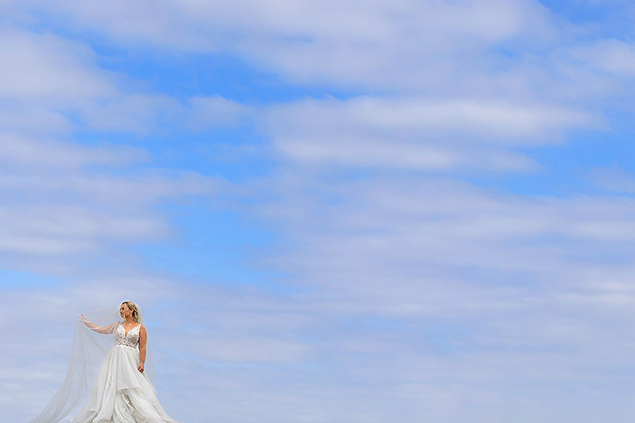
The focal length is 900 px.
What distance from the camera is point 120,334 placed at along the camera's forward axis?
584 inches

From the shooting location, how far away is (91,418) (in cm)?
1404

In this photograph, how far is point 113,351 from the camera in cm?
1469

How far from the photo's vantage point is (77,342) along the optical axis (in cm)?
1492

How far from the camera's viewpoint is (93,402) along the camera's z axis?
1432cm

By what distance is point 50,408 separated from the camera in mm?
14310

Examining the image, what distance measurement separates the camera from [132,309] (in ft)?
50.0

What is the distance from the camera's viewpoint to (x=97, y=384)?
14472 millimetres
